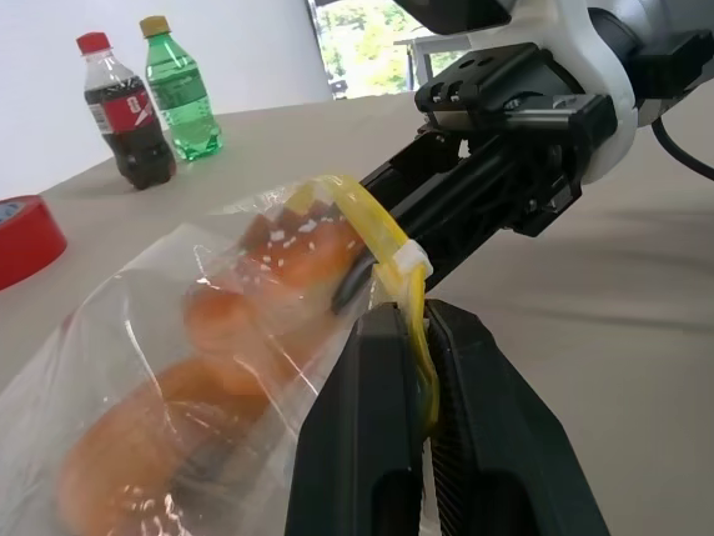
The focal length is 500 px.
The distance between the lens and the spot at pixel (x=276, y=249) is six inches.
The z-distance from the camera to the spot at pixel (x=387, y=322) is three inches.
In the comparison between the spot at pixel (x=286, y=272) and the spot at pixel (x=396, y=354), the closer to the camera is the spot at pixel (x=396, y=354).
The spot at pixel (x=345, y=239) appears at a camera distance of five inches.
